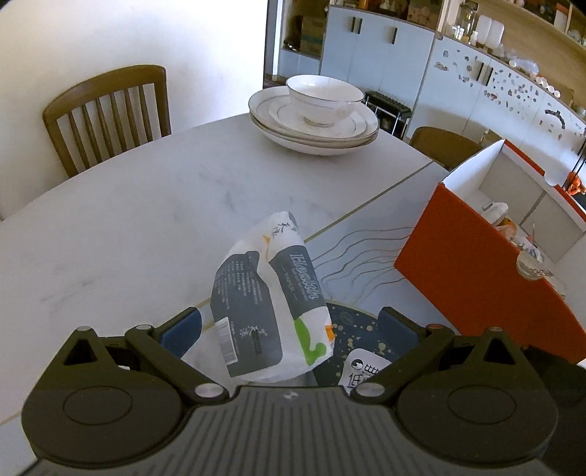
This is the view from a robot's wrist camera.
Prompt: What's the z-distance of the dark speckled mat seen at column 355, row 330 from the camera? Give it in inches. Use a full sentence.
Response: The dark speckled mat seen at column 355, row 330 is at a depth of 9.0 in.

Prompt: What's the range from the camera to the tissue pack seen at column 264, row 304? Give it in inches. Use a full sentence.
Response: The distance from the camera to the tissue pack seen at column 264, row 304 is 7.2 in.

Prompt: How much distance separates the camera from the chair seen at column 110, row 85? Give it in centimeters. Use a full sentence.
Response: The chair seen at column 110, row 85 sits 63.4 cm from the camera.

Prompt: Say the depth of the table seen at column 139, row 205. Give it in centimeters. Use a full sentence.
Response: Measured from the camera, the table seen at column 139, row 205 is 29.9 cm away.

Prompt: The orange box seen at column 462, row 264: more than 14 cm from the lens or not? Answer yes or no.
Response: yes

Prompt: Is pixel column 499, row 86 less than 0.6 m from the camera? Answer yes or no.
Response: no

